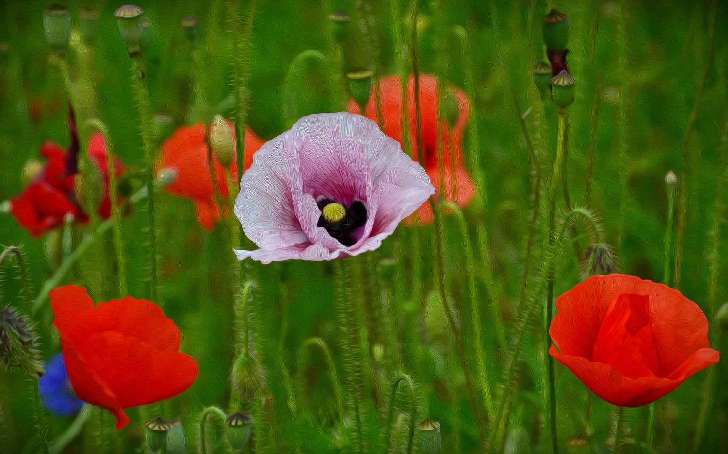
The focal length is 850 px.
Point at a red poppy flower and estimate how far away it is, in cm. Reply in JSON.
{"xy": [630, 338], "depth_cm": 33.0}
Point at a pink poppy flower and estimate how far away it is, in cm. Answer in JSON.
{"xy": [327, 191], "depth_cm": 37.7}
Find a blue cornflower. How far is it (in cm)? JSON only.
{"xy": [58, 389], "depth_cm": 42.1}
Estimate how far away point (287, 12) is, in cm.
48.9
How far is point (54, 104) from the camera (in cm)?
50.3
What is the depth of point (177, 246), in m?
0.487
